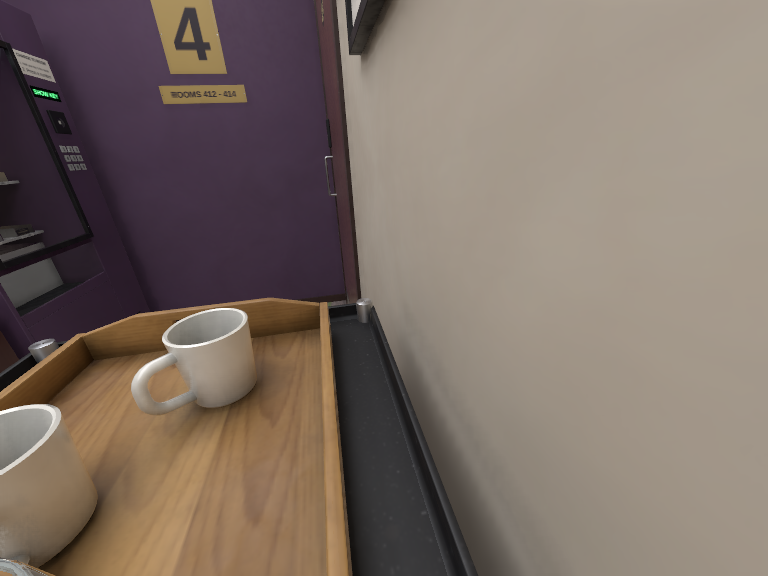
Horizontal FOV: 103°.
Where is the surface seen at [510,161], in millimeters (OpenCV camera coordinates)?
(70, -70, 171)

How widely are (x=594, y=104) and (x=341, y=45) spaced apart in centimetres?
95.3

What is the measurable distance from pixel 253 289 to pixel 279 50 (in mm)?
1535

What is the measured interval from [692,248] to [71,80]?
262.4cm

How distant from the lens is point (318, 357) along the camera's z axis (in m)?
0.37

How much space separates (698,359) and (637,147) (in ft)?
0.23

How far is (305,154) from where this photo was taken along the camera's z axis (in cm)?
202.8

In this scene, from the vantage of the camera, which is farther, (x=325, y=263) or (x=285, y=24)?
(x=325, y=263)

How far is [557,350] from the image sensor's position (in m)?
0.15

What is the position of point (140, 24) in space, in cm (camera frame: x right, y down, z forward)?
(-129.4, -140.0, 163.1)

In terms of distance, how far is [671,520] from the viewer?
107 mm

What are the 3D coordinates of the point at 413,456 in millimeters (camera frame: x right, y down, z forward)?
(25, 141, 256)

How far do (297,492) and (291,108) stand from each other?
7.126 ft

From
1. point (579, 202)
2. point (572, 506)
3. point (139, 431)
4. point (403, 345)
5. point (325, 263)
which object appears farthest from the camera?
point (325, 263)

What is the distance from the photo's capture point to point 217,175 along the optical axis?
77.70 inches

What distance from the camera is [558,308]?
0.15 metres

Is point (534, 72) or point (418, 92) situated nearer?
point (534, 72)

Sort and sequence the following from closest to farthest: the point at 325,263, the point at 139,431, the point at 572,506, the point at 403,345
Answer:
the point at 572,506
the point at 139,431
the point at 403,345
the point at 325,263

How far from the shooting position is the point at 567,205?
13.5 cm

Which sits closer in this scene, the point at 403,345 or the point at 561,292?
the point at 561,292

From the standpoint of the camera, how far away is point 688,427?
0.10 m

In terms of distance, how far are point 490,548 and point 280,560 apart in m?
0.18

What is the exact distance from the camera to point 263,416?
29.3 cm
